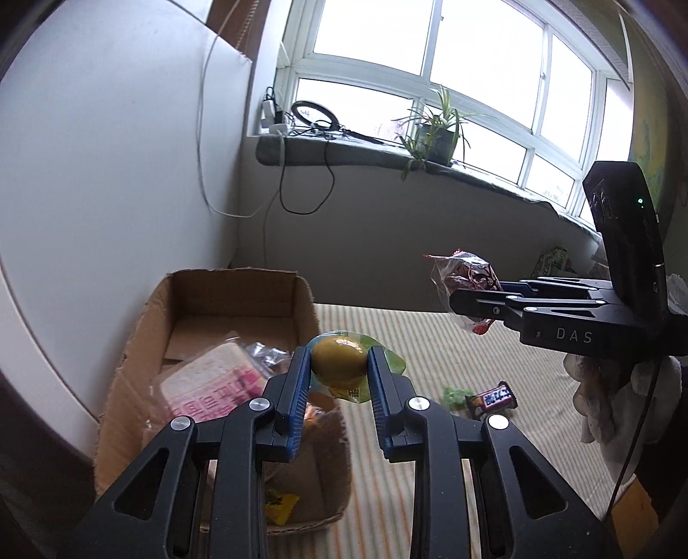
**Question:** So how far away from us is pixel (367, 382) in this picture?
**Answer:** Pixel (367, 382) sits about 11.3 centimetres away.

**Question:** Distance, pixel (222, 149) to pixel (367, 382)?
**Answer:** Roughly 51.2 centimetres.

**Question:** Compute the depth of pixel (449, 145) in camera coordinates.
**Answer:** I'd say 61.8 centimetres.

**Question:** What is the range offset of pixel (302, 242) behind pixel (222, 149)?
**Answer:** Around 27.4 centimetres, I think.

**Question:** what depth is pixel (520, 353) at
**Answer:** It's 33.8 centimetres away.

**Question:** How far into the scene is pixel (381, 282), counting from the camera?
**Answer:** It's 80.6 centimetres away.

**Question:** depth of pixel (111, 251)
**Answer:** 17.5 centimetres.

